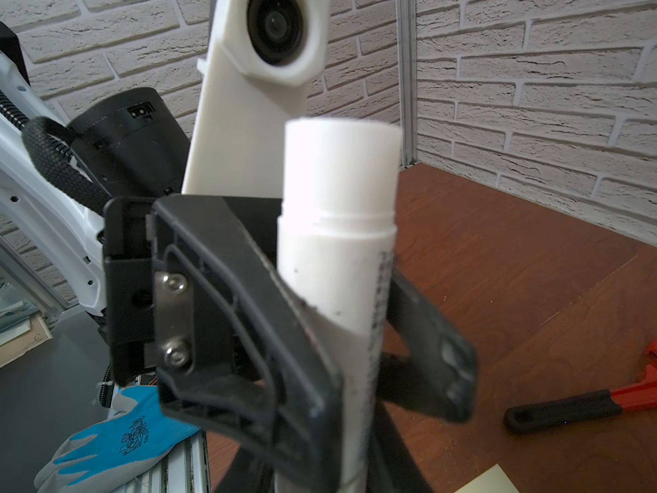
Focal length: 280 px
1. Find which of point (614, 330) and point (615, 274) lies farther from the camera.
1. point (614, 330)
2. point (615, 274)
2
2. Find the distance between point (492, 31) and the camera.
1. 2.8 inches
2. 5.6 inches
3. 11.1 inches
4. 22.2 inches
4
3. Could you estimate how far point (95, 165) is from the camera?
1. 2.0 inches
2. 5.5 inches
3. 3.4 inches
2
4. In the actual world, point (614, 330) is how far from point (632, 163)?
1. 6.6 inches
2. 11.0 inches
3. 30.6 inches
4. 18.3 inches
2
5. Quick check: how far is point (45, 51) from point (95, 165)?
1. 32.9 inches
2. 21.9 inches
2
